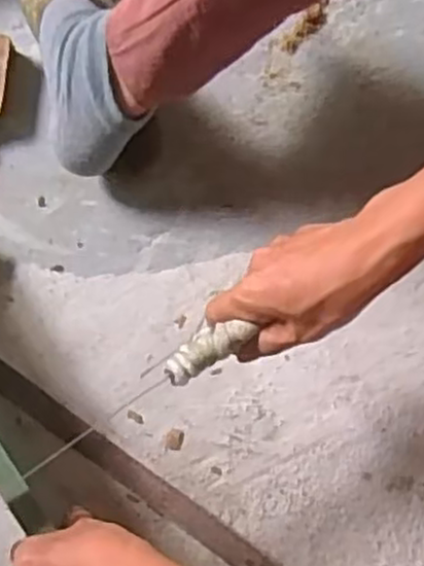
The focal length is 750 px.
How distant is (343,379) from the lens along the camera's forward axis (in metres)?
0.58

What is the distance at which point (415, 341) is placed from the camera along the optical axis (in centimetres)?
58.8

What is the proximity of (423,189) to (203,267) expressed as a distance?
25.9cm

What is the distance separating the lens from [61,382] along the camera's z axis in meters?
0.57

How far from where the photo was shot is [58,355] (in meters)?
0.58

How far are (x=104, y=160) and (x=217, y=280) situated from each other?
12.7 centimetres

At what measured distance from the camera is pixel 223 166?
62.7cm

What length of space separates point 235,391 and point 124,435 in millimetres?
92

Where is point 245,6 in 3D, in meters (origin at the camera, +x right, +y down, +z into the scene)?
(0.021, -0.168, 0.470)

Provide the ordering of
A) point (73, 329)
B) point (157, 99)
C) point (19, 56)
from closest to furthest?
point (157, 99)
point (73, 329)
point (19, 56)

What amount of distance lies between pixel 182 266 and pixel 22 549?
25.4 cm

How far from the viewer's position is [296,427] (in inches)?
22.36

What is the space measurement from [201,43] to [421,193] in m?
0.20

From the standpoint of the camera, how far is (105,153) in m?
0.56

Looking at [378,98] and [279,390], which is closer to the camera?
[279,390]

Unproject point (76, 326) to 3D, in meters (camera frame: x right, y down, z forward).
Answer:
(-0.107, 0.035, 0.588)

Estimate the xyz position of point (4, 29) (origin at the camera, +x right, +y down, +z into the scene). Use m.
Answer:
(-0.178, -0.217, 0.661)

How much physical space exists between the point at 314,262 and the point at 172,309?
0.20 m

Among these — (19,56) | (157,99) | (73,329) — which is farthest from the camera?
(19,56)

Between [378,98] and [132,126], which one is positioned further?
[378,98]

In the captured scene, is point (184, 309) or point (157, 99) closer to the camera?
point (157, 99)

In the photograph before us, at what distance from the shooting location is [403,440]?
0.57m

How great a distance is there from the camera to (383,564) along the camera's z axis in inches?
21.34
